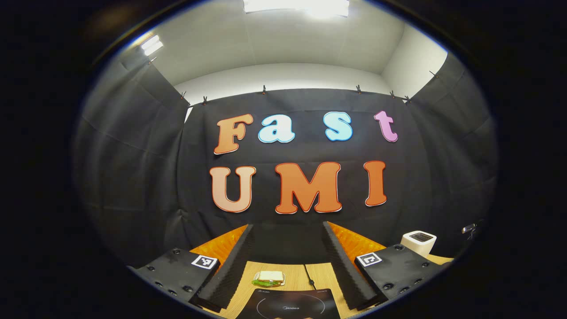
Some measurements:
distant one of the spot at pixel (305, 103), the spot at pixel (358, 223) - the spot at pixel (305, 103)
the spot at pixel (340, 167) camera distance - 29.6 inches
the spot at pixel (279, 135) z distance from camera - 34.3 inches
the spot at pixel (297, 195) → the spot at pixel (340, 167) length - 11.8 inches
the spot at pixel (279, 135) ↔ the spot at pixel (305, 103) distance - 14.4 inches
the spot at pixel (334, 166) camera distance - 29.8 inches
